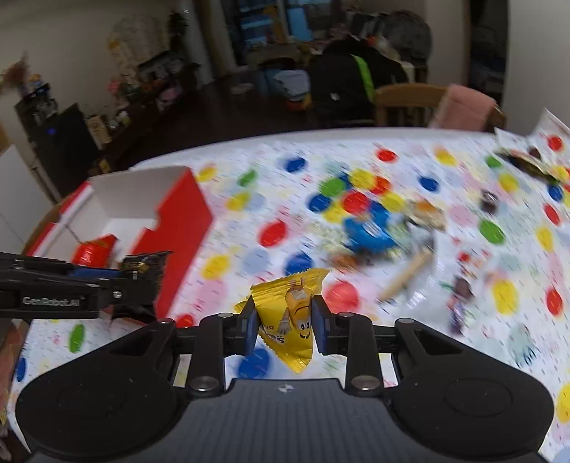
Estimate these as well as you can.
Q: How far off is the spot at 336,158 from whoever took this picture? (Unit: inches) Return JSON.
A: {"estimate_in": 20.3}
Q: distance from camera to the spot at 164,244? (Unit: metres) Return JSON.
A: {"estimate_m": 0.328}
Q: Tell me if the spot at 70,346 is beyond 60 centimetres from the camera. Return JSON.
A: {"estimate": false}
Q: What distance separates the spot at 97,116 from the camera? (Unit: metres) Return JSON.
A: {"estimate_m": 2.039}
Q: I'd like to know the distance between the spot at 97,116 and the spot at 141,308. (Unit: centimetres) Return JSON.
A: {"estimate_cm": 277.8}
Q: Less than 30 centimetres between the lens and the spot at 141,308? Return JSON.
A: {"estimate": true}
